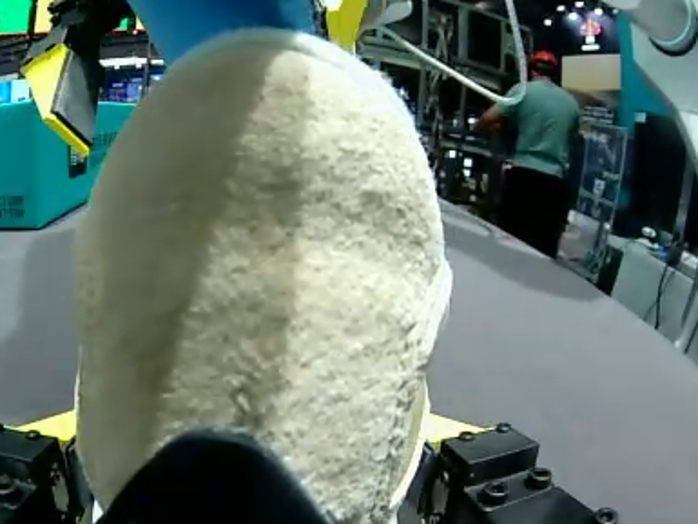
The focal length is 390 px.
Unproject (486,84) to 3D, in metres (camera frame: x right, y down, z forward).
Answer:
(1.017, -1.219, 2.369)

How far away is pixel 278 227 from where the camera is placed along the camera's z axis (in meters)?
0.05

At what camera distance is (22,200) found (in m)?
0.28

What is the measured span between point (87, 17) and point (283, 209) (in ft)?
0.50

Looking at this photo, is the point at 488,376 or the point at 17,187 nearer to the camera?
the point at 488,376

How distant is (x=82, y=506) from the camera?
0.06 metres

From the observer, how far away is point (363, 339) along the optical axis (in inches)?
2.13

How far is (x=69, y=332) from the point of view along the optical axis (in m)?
0.16

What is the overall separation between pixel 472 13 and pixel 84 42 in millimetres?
2735

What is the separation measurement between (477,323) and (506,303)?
0.198 ft

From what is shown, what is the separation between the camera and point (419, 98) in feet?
7.70

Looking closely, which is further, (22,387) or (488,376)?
(488,376)

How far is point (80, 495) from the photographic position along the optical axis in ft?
0.20

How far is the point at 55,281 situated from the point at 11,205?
175 millimetres

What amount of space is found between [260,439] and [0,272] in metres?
0.30

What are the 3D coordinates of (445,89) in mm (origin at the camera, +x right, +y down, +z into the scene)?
(697, -1150, 2374)

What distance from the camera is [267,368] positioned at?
49 millimetres

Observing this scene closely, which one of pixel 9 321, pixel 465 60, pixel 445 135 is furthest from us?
pixel 445 135

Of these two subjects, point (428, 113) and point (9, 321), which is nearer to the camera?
point (9, 321)

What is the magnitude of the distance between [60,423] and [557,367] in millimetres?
252

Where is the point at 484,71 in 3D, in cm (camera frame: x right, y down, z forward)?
(100.2, -129.4, 232.0)

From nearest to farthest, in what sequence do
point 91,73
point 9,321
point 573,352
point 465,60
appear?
point 91,73 < point 9,321 < point 573,352 < point 465,60

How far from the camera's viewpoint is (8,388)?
0.11 metres
